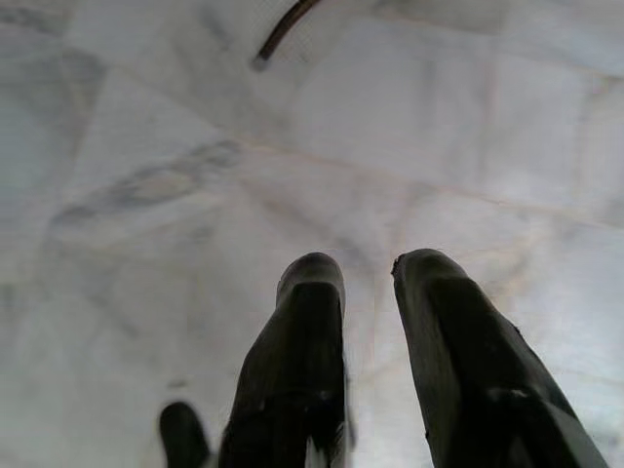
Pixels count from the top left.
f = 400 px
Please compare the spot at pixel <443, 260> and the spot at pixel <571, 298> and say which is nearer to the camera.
the spot at pixel <443, 260>

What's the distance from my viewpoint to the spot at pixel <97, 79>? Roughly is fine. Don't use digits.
eight hundred thirty-nine millimetres

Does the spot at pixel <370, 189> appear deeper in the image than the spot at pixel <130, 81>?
no

